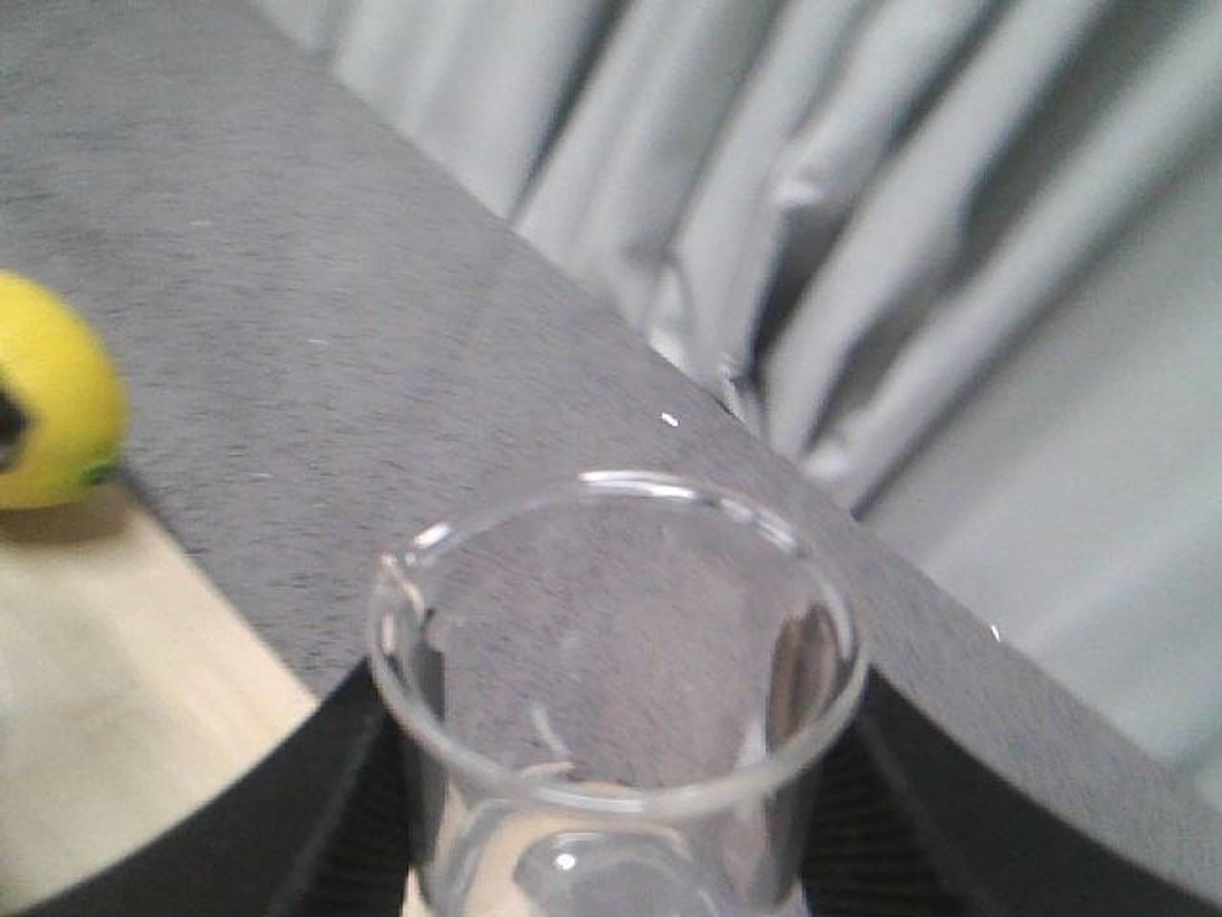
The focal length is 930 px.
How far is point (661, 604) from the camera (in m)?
0.12
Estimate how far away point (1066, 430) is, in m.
0.50
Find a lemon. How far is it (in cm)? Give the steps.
Position in the image: (62, 390)
Opposite edges: (63, 300), (63, 501)
Apparent span = 501 - 300 = 201 px
Physical span ≈ 6.0 cm
Distance from the camera = focal length * physical span / apparent span = 930 * 6.0 / 201 = 27.8 cm
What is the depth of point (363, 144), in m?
0.61
